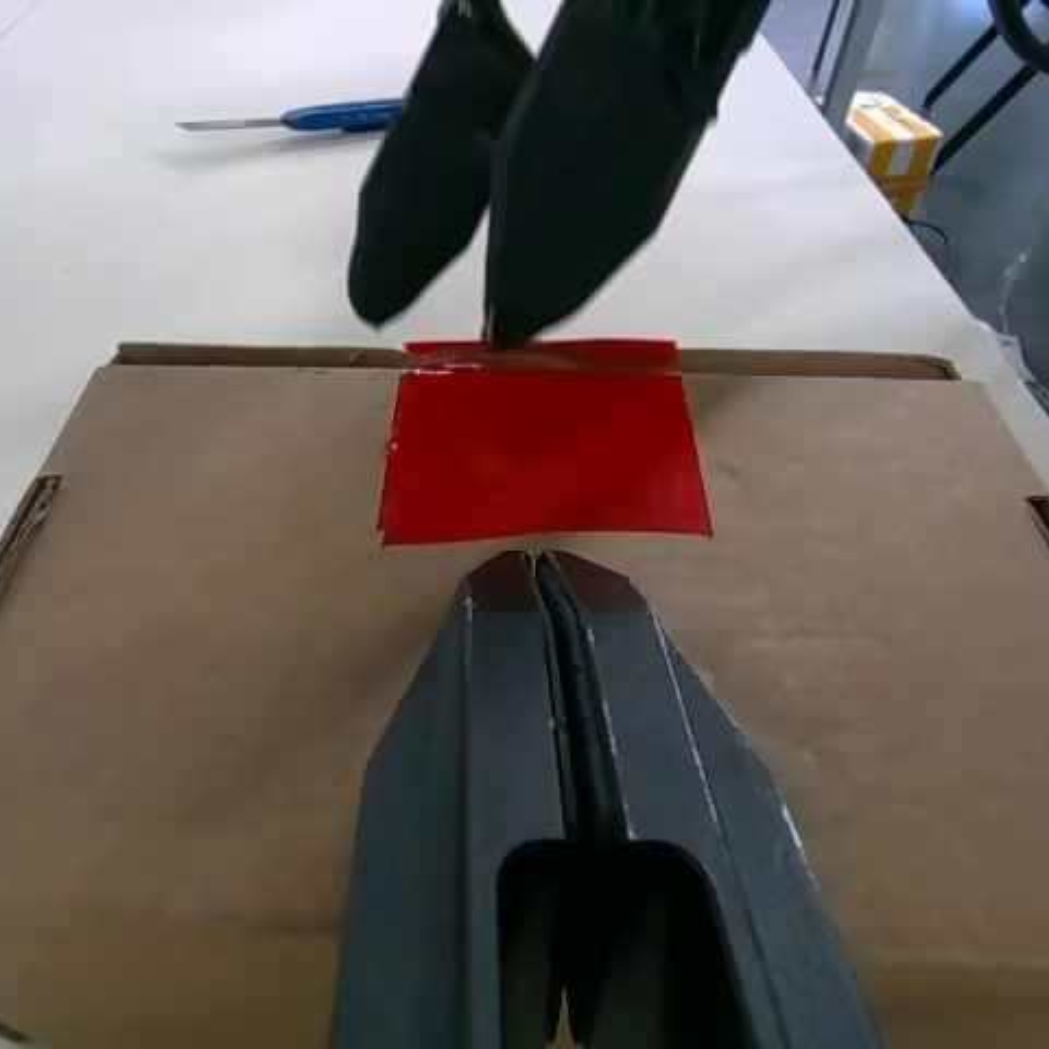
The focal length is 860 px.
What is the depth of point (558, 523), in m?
0.116
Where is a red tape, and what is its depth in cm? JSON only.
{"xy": [545, 455], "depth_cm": 12.1}
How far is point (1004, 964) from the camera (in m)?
0.077
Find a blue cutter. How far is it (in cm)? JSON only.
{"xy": [298, 119], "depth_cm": 38.6}
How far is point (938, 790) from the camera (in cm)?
8.9
